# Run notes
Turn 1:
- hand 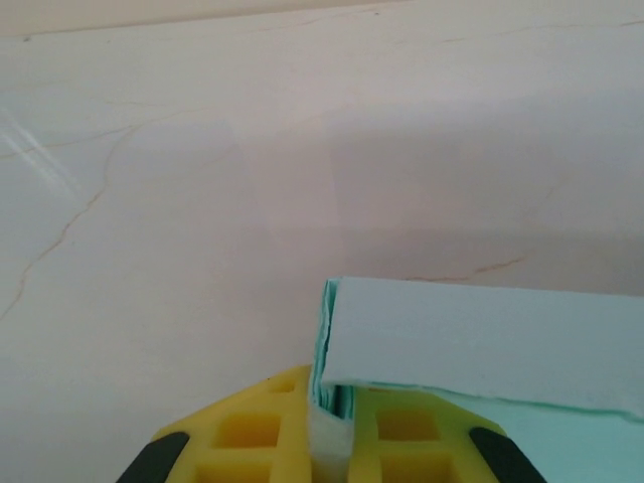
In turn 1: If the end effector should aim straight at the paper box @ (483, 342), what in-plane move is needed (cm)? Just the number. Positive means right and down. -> [3.3, -1.5]
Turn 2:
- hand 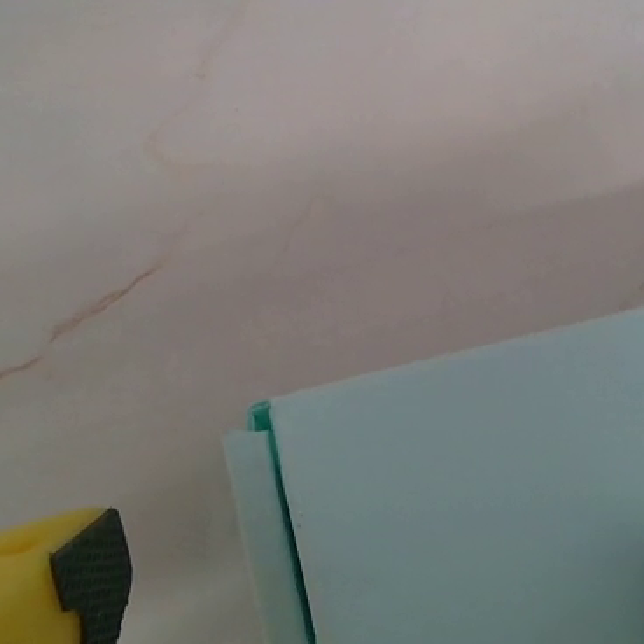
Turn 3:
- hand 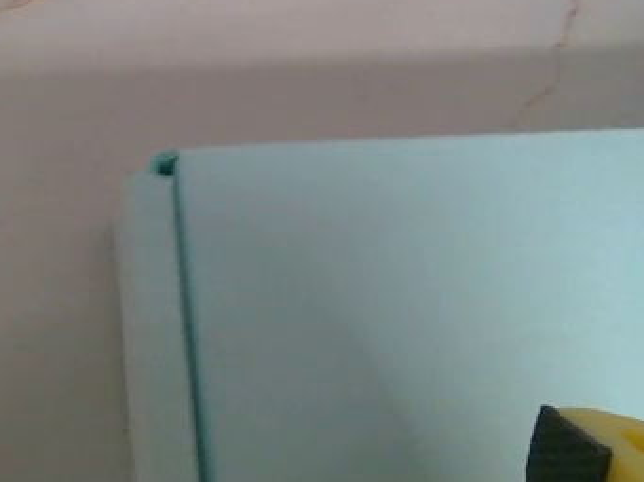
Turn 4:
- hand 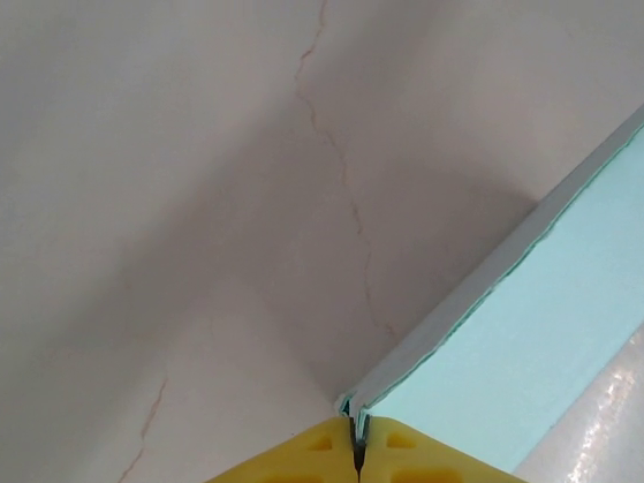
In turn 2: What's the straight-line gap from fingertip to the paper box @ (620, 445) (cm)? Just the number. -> 4.2
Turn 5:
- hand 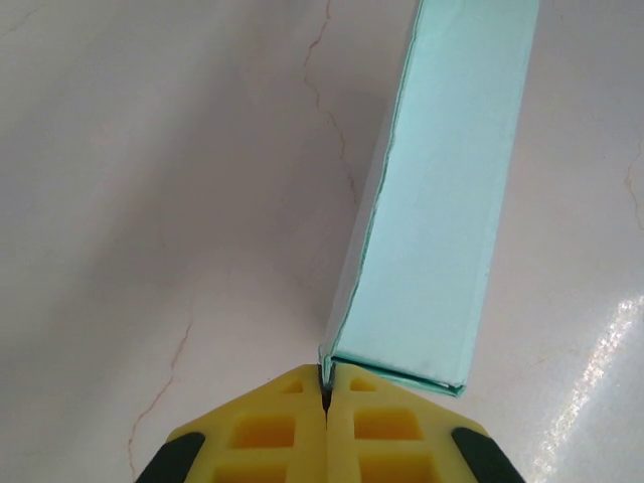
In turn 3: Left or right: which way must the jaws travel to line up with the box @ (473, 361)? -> right
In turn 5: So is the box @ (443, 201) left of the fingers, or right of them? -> right
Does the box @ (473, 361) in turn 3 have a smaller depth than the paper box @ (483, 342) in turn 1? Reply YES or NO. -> NO
